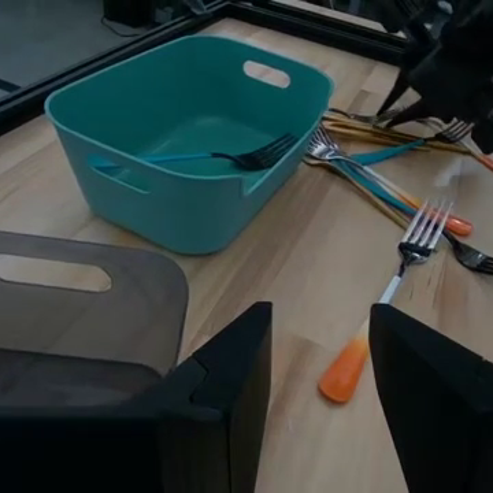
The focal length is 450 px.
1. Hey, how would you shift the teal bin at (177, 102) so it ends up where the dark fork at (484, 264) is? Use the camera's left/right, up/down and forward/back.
right 25.6 centimeters, then down 14.8 centimeters, then back 6.0 centimeters
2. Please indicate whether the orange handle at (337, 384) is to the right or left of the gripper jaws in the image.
right
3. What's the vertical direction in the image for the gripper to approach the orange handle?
down
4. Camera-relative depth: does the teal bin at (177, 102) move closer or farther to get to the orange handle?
closer
